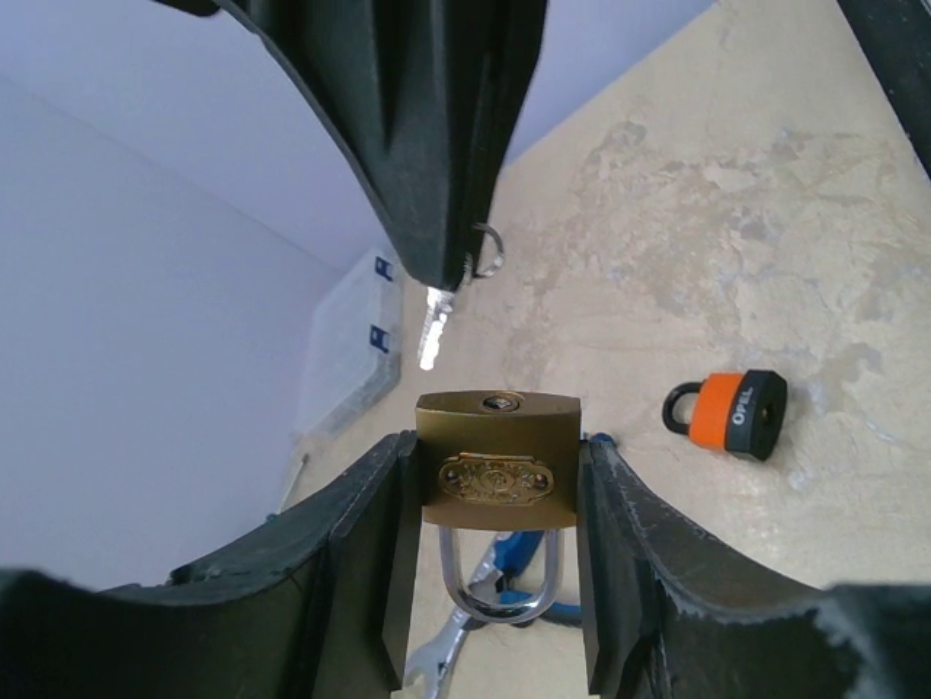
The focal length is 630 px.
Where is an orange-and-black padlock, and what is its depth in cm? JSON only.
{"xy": [741, 399], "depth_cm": 31.9}
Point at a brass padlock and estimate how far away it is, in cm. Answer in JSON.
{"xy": [496, 436], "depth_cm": 13.4}
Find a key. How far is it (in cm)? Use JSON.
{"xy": [441, 299], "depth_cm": 16.9}
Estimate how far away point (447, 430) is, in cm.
13.5
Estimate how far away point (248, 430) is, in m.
0.74
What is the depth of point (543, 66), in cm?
64.7
